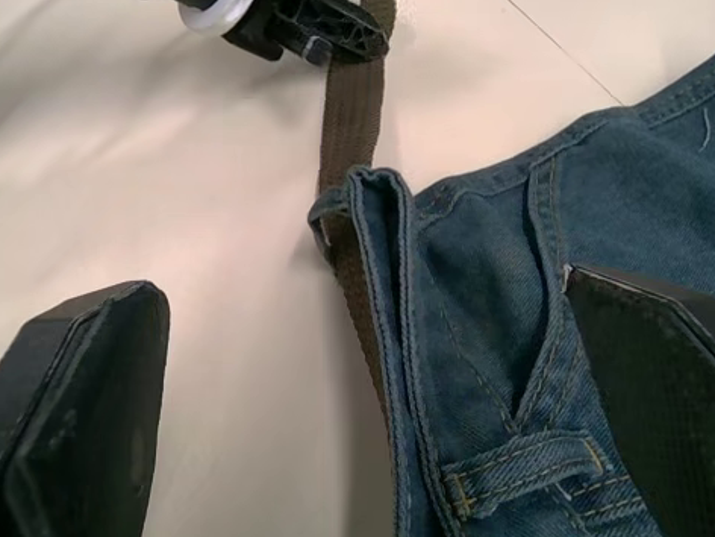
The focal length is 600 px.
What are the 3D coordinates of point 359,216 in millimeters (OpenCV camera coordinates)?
(0, -18, 204)

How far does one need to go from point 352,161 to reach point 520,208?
0.251ft

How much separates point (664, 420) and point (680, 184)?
221mm

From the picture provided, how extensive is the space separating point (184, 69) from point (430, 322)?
231 mm

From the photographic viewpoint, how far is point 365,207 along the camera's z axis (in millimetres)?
206

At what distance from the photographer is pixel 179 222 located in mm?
262

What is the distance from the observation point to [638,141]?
0.28m

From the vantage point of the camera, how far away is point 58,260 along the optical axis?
24.8 centimetres

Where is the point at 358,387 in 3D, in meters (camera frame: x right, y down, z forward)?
(0.000, 0.040, 0.202)

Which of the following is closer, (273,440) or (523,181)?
(273,440)

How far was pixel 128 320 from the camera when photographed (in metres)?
0.08

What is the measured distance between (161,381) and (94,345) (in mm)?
30

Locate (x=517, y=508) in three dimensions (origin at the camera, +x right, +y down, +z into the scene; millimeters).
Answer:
(43, 65, 164)

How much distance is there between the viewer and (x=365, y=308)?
20.4 centimetres

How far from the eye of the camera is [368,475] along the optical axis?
181mm

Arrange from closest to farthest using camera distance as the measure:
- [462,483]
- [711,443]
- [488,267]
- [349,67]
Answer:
[711,443]
[462,483]
[488,267]
[349,67]

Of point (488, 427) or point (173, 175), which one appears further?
point (173, 175)

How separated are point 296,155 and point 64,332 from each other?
233 mm

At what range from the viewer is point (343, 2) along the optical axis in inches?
11.19

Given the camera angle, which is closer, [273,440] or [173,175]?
[273,440]

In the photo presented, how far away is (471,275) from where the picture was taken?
22.5 centimetres

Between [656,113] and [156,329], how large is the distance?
11.28 inches

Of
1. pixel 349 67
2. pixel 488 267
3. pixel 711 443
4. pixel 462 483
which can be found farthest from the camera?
pixel 349 67
